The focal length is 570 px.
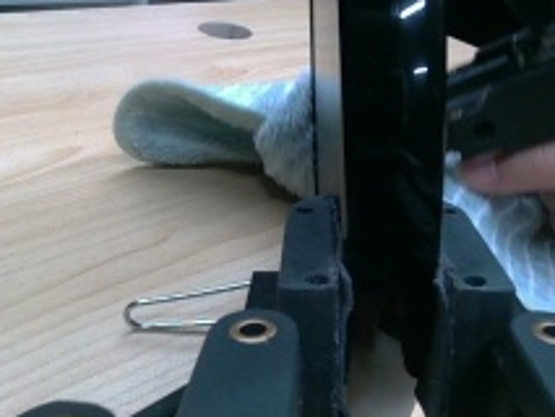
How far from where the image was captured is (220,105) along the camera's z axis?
27.1 cm

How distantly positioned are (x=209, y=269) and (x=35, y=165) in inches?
4.59

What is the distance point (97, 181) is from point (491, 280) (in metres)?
0.246

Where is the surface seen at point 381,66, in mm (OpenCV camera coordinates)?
(14, -19, 74)

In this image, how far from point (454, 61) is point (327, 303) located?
52.8 centimetres

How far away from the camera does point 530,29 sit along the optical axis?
0.232 m

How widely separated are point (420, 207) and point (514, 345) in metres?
0.022

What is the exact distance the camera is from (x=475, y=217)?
0.838 feet

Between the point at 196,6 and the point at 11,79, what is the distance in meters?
0.257

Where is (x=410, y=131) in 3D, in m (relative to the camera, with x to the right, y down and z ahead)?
(0.018, -0.011, 0.076)

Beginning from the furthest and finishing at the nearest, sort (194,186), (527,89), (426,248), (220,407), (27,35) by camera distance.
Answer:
(27,35) → (194,186) → (527,89) → (426,248) → (220,407)

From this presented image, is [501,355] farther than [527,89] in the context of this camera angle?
No

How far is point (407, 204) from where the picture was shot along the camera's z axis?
8.0cm

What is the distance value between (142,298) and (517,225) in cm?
17.6

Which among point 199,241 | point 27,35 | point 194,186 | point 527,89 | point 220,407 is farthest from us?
point 27,35

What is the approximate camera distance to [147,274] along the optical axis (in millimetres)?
239

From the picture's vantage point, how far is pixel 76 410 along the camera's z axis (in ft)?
0.203

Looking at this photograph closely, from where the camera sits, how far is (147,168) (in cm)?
30.9

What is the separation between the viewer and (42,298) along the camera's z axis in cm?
22.1

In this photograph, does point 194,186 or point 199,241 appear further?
point 194,186

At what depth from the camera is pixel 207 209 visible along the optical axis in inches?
11.18

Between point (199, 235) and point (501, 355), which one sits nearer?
point (501, 355)

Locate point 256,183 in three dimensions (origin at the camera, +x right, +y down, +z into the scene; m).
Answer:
(-0.011, -0.013, 0.311)
